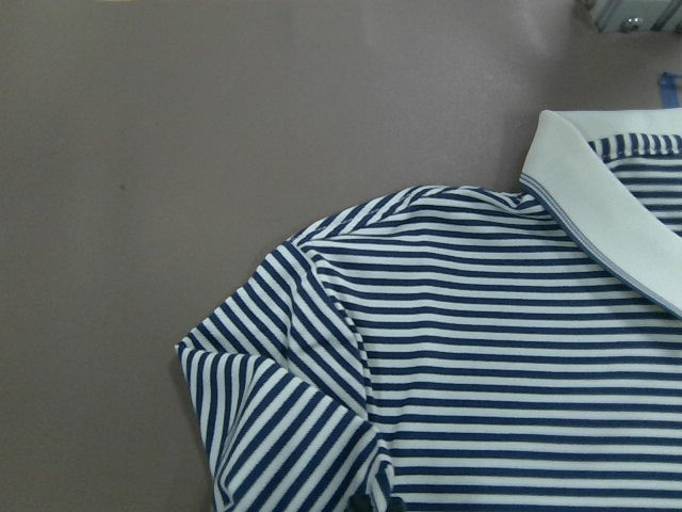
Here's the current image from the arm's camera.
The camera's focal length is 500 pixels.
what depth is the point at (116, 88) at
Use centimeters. 24.8 centimeters
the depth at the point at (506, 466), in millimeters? 192 millimeters
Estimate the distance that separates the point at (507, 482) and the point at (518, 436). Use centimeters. 1.8 centimeters
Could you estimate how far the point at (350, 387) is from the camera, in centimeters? 19.3 centimeters
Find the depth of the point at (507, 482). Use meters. 0.190 meters
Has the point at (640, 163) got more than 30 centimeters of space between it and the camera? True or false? false
